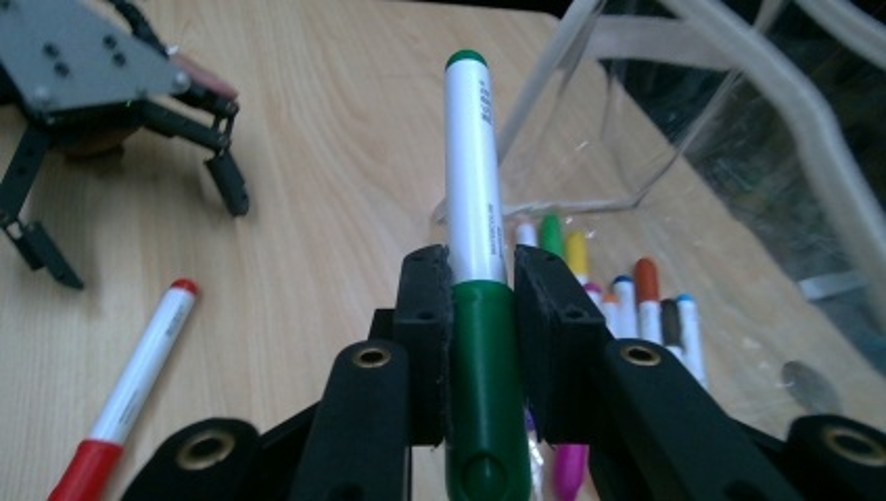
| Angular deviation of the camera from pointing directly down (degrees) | 40° |
